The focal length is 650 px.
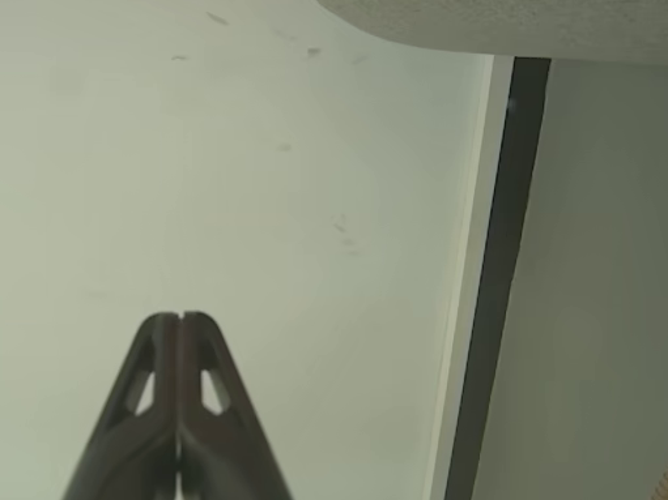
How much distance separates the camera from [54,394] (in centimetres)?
64.7

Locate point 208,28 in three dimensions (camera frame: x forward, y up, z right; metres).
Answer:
(0.578, 0.196, -0.111)

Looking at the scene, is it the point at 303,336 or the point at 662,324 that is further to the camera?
the point at 303,336

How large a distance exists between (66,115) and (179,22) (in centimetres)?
13.0

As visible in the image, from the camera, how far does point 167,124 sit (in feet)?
1.95

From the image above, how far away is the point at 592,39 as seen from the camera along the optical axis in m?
0.28

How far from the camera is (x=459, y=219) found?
727mm

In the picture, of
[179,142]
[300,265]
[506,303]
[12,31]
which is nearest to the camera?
[12,31]

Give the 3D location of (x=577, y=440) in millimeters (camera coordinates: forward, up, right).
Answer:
(708, -199, 249)

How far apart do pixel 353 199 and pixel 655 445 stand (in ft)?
1.16

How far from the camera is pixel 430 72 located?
2.162 ft

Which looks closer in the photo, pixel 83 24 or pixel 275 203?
pixel 83 24

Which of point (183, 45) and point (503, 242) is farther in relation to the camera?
point (503, 242)

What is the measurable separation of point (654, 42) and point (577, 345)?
0.50 meters

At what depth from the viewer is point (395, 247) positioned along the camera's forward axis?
0.71 metres

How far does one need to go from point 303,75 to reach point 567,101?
265 millimetres

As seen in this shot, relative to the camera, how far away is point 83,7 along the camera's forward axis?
538 millimetres

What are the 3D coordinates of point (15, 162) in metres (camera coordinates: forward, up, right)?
(0.559, 0.084, -0.291)

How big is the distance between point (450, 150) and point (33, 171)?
41.1 cm

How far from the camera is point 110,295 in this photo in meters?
0.63

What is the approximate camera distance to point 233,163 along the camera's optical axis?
2.058 ft

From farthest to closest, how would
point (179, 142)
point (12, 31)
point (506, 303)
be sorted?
point (506, 303)
point (179, 142)
point (12, 31)

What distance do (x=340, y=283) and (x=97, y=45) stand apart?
34.1cm
